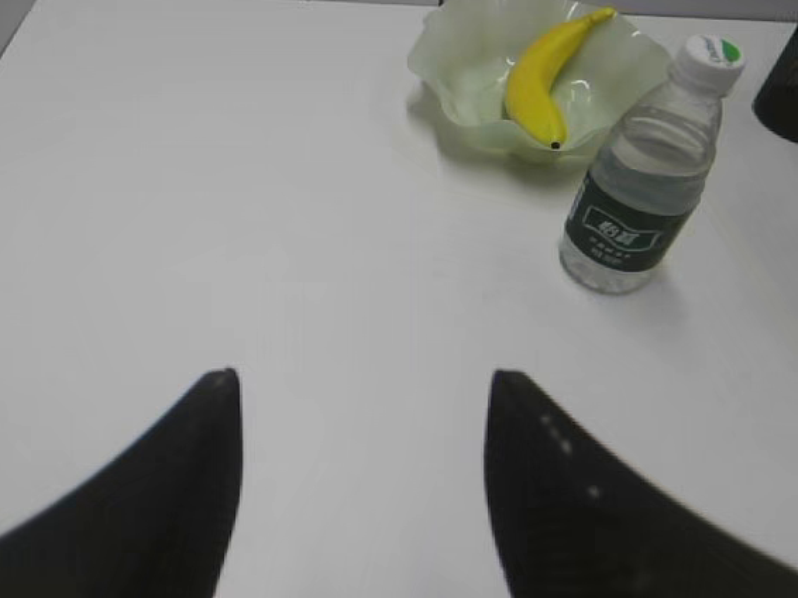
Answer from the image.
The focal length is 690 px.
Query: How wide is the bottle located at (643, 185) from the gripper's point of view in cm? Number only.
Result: 5.8
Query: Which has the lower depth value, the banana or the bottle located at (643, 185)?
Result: bottle
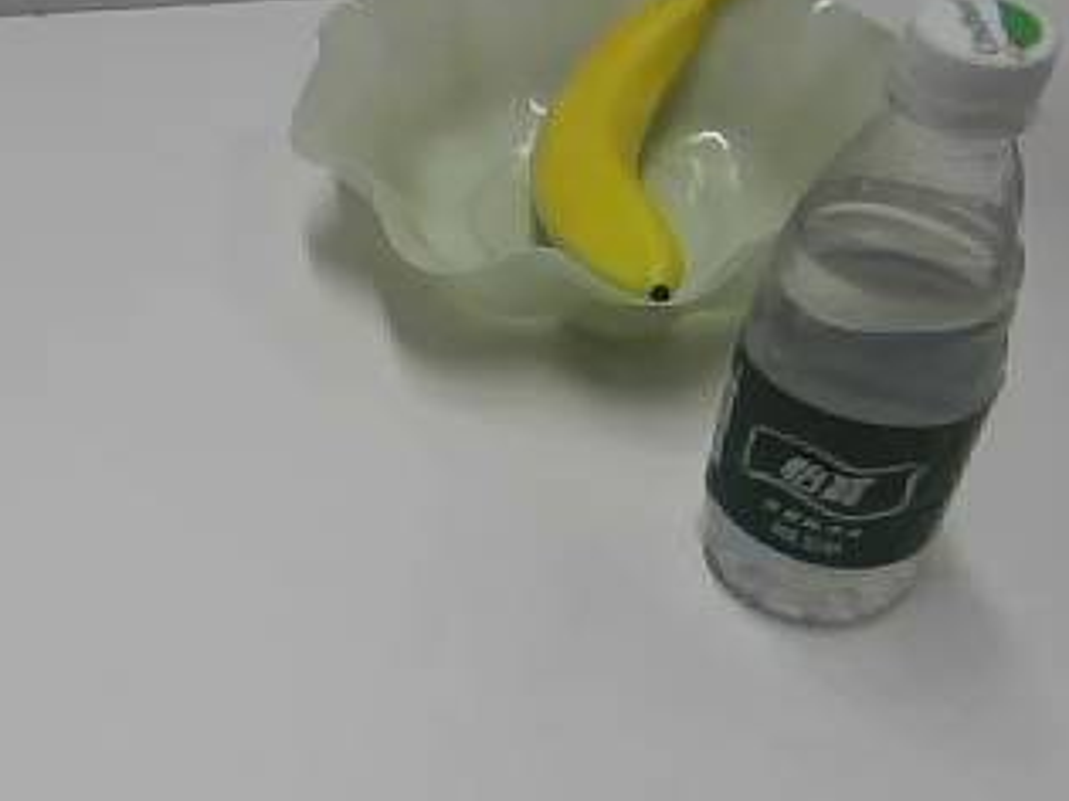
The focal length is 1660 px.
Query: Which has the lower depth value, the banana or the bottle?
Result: bottle
